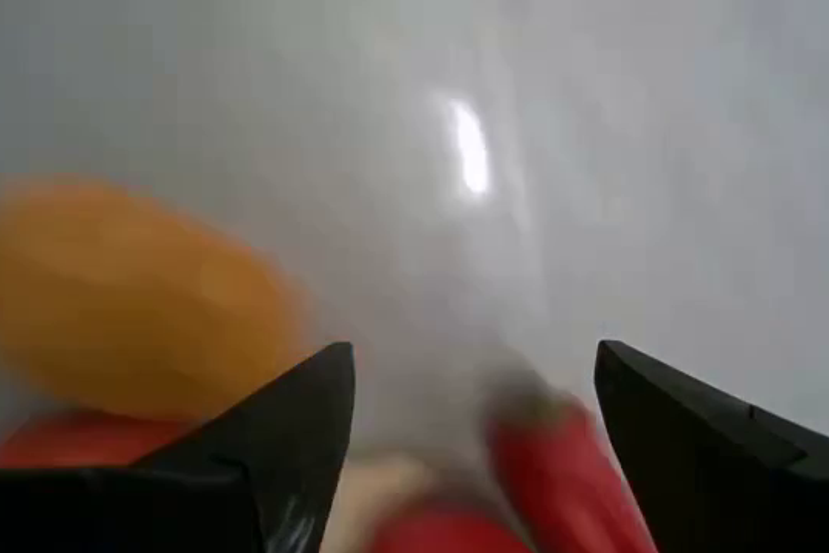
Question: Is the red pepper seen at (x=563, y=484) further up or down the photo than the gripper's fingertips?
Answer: Down.

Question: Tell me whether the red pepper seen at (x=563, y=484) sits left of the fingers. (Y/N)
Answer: N.

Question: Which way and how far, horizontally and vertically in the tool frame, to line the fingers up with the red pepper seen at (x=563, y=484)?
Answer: 3.6cm right, then 7.3cm down.

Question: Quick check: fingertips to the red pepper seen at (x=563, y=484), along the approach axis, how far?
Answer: Roughly 4.4cm.

